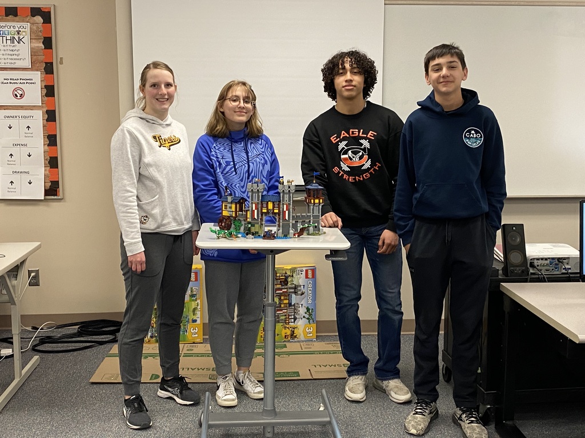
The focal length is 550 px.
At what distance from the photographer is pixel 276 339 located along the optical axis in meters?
3.45

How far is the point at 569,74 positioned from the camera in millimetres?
3549

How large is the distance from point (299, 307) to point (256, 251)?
1.49 meters

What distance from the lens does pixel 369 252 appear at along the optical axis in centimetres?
262

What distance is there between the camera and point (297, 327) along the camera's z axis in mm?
3484

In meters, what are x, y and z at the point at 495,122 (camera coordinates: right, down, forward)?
(0.81, -0.39, 2.20)

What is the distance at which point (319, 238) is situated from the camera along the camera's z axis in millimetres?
2000

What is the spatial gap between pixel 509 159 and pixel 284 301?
1733 millimetres

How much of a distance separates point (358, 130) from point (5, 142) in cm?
238

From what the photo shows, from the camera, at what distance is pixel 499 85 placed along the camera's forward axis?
11.6ft

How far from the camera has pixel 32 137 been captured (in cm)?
356

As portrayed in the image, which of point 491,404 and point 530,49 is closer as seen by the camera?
point 491,404

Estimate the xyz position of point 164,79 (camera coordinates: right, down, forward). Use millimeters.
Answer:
(-522, -568, 2232)

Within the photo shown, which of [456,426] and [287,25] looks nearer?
[456,426]

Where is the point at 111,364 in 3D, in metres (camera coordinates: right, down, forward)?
(-0.99, 0.80, 3.02)

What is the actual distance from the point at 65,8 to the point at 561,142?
10.9ft

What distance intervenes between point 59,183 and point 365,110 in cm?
217

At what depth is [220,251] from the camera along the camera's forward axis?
7.97ft

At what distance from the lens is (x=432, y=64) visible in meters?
2.18

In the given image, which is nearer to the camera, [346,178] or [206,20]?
[346,178]

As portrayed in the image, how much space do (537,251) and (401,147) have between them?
784mm
